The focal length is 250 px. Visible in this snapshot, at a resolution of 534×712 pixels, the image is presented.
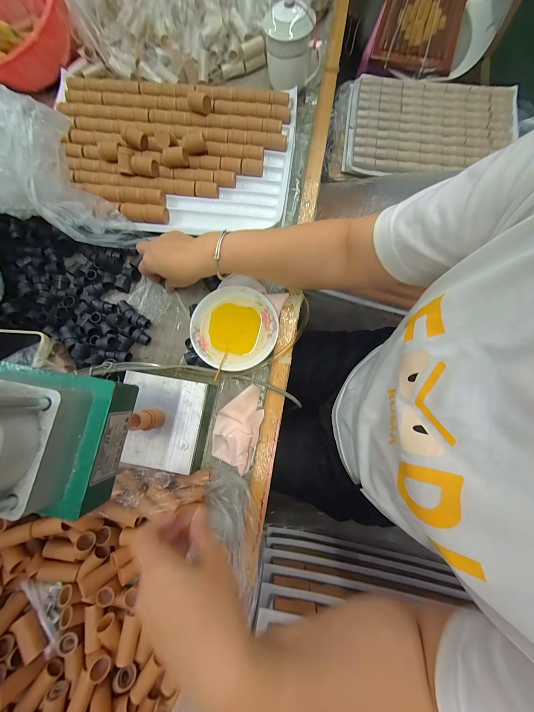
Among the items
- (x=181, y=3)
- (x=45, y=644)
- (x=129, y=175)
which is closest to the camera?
(x=45, y=644)

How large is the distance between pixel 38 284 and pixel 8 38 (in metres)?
0.49

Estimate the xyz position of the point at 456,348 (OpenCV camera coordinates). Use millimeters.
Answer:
(149, -6, 198)

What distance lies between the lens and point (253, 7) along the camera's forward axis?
18.57 inches

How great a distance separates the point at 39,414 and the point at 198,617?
0.17 metres

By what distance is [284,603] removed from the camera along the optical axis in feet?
1.14

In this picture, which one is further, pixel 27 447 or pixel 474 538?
pixel 474 538

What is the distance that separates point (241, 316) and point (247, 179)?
0.24 metres

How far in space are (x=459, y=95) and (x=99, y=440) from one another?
1.15 m

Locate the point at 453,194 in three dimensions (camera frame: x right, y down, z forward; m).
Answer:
(0.152, -0.132, 0.206)

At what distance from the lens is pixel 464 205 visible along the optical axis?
0.644ft

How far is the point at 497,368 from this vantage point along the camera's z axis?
174 mm

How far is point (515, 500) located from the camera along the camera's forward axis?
0.15 meters

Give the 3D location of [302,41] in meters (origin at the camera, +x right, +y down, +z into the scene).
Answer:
(0.059, -0.523, 0.419)

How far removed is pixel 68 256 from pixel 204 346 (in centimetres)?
31.1

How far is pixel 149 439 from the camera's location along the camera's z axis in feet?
1.12

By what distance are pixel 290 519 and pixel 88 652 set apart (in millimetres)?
397

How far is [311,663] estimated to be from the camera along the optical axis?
180 millimetres

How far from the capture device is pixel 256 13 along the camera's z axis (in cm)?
47.6

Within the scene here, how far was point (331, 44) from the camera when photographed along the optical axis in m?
0.51

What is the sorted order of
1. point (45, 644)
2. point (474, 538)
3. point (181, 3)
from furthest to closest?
point (181, 3), point (45, 644), point (474, 538)

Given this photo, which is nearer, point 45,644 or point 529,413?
point 529,413

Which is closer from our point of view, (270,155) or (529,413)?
(529,413)
